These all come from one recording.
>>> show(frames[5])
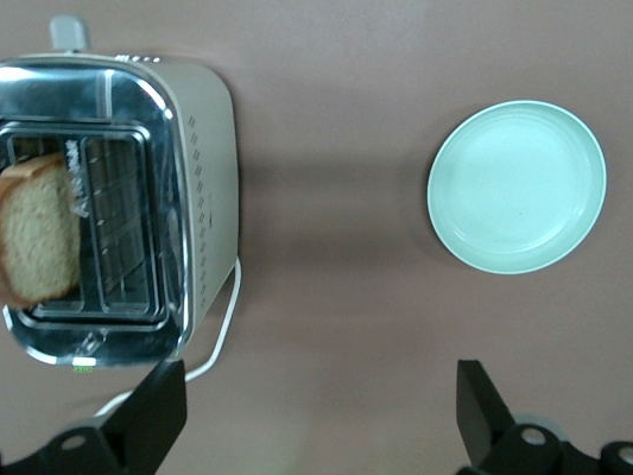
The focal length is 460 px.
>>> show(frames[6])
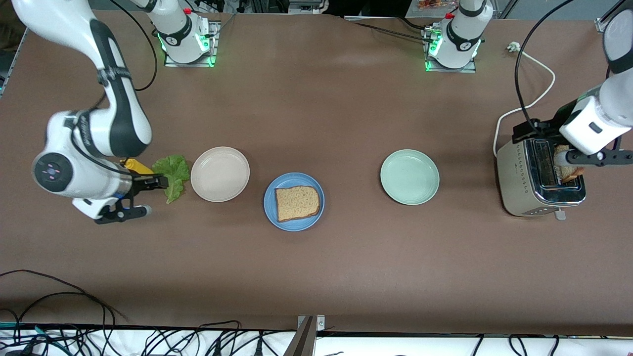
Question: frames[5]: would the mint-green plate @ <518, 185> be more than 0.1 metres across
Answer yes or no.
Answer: yes

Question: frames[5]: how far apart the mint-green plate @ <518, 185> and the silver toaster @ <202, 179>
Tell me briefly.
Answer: About 0.345 metres, straight-line.

